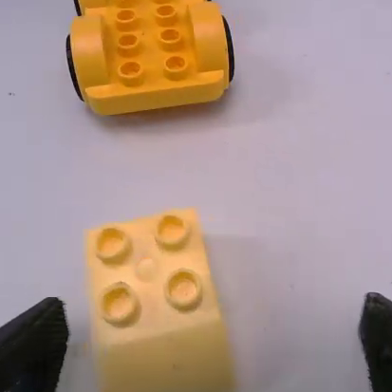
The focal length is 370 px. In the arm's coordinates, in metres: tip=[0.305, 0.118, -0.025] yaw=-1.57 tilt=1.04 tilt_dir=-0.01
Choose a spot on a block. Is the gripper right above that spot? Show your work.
Block: at (153, 304)
Going straight down, the gripper lands at: (212, 316)
Offset right in the picture ≈ -0.015 m
Offset up in the picture ≈ 0.002 m
Picture right, in the arm's axes = (cos(yaw), sin(yaw)) = (cos(-1.57), sin(-1.57)) = (0.001, -1.000)
Picture up, in the arm's axes = (-sin(yaw), cos(yaw)) = (1.000, 0.001)
Move = offset right · picture right + offset up · picture up = -0.015 · (0.001, -1.000) + 0.002 · (1.000, 0.001) = (0.002, 0.015) m
Target = tip + move = (0.305, 0.118) + (0.002, 0.015) = (0.307, 0.133) m
Length of the move = √(0.002² + 0.015²) = 0.015 m
Lined up (within 0.02 m)? 0.015 < 0.02, so yes
